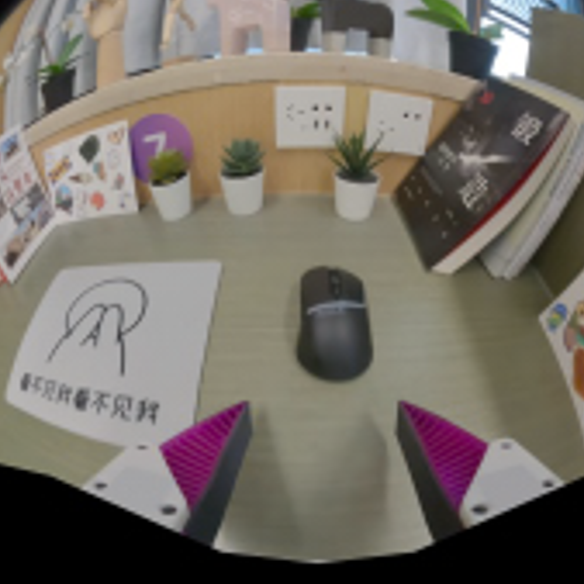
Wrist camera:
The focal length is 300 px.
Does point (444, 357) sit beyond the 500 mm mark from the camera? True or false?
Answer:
False.
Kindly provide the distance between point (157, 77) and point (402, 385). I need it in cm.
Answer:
The distance is about 44.6 cm.
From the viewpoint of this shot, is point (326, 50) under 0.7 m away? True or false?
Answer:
True.
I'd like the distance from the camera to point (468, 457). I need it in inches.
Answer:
That's 3.3 in.
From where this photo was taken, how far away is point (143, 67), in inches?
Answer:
It's 19.5 in away.
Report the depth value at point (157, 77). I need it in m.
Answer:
It's about 0.287 m away.
